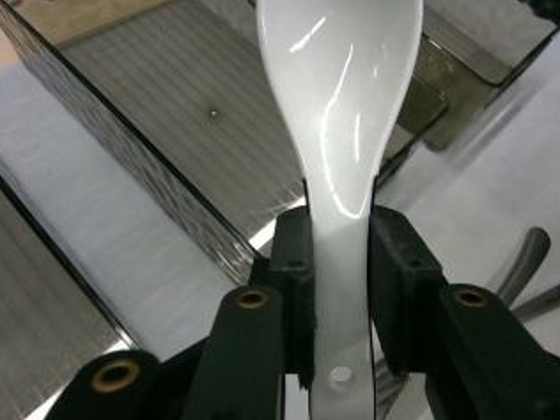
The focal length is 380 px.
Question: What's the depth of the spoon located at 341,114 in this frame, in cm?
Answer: 8.1

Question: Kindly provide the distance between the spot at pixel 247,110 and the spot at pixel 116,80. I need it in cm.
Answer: 9.9

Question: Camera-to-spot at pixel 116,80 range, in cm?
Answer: 29.2

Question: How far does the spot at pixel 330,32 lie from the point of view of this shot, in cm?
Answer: 8.1

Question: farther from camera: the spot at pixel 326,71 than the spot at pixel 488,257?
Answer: Nope

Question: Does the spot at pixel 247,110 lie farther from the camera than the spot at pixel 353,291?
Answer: Yep

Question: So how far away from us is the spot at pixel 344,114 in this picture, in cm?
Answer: 8.1

